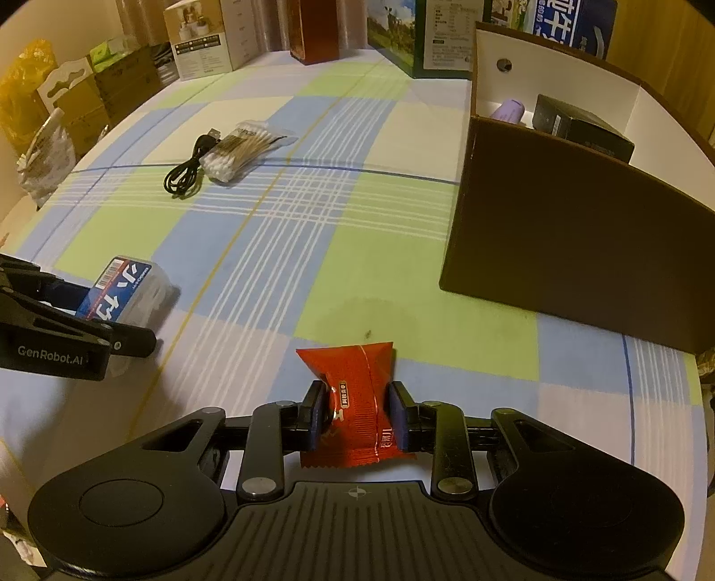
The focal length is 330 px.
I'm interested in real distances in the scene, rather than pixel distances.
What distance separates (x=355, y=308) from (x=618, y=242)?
156 mm

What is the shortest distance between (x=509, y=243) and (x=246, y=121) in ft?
1.191

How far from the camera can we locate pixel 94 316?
171 millimetres

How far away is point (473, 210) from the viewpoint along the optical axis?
0.488ft

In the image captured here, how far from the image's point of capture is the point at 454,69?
16.12 inches

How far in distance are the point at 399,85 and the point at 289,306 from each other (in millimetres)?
392

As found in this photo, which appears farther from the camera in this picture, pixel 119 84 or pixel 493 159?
pixel 119 84

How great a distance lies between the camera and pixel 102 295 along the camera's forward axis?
0.592ft

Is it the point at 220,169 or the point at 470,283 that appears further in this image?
the point at 220,169

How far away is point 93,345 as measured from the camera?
0.389 feet

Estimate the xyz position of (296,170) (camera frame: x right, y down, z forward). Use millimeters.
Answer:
(-55, -129, 290)

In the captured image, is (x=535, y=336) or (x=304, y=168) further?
(x=304, y=168)

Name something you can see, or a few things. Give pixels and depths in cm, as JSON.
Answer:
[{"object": "open brown cardboard box", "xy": [558, 250], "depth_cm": 14.8}, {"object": "red snack packet", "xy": [352, 375], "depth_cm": 13.8}, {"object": "black box", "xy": [581, 127], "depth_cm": 22.1}]

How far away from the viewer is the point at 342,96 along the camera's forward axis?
15.05 inches

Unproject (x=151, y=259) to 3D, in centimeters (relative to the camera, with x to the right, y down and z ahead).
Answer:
(-17.0, -4.2, 23.9)

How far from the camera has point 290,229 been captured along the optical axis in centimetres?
24.7

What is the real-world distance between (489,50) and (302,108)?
0.255m

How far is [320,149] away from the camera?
1.010 ft
